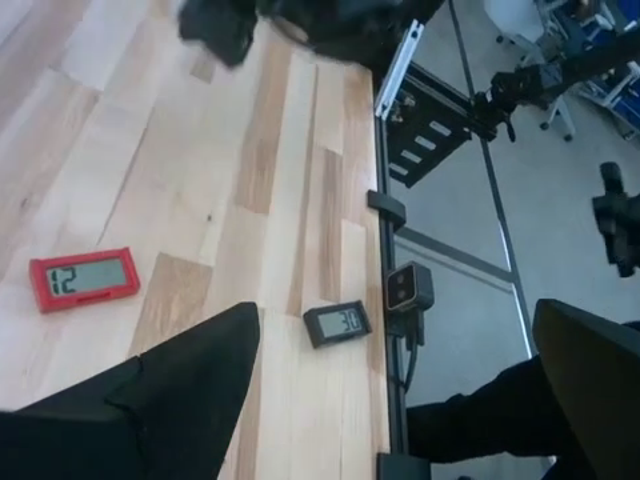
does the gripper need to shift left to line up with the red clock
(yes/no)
Yes
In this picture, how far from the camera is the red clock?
12.1 in
